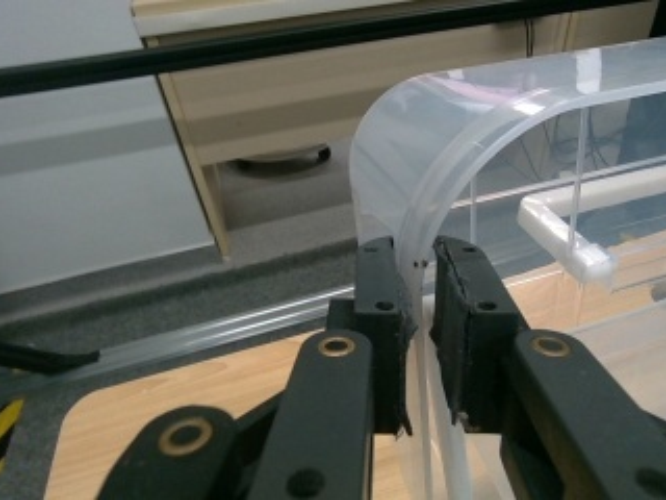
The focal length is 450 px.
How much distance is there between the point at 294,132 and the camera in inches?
52.19

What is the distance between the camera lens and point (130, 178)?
4.112ft

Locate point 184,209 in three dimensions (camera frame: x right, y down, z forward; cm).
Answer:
(-42.7, -11.8, 134.5)

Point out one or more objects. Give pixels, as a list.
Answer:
- white handle (637, 184)
- lid (417, 178)

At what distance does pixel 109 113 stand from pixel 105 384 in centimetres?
66.4

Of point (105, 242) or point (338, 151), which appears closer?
point (105, 242)

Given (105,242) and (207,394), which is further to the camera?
(105,242)

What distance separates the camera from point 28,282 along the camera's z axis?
1.357 meters

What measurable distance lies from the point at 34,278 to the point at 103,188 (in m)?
0.358

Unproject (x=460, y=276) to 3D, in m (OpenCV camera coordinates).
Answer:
(0.025, 0.005, 0.087)

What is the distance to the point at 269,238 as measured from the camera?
1.549 meters

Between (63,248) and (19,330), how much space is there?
0.264m

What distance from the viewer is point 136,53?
2.664 feet

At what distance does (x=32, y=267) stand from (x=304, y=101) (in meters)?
0.898

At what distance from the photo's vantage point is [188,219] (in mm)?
1370

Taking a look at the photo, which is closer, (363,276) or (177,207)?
(363,276)

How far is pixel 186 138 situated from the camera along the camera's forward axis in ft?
4.088

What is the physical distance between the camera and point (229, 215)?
1.686m
